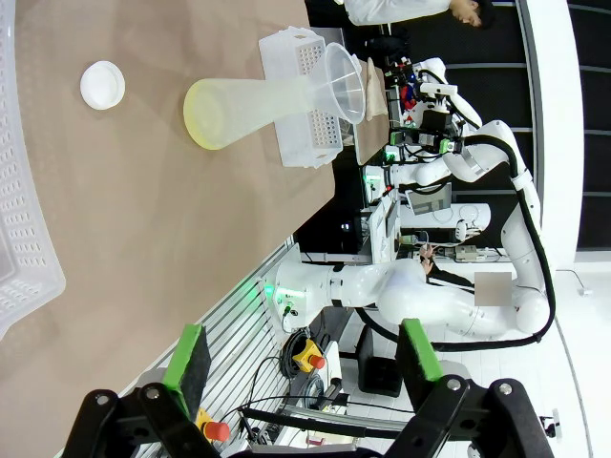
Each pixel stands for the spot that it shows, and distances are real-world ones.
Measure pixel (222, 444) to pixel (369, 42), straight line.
403.6 centimeters

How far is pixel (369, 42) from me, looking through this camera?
351.7 centimeters

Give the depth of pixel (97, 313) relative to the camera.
30.4 centimeters

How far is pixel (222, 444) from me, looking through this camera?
65.9 centimeters

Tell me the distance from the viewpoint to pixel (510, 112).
415.3 centimeters

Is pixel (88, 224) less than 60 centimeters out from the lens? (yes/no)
Yes

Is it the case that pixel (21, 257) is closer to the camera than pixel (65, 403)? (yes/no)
Yes

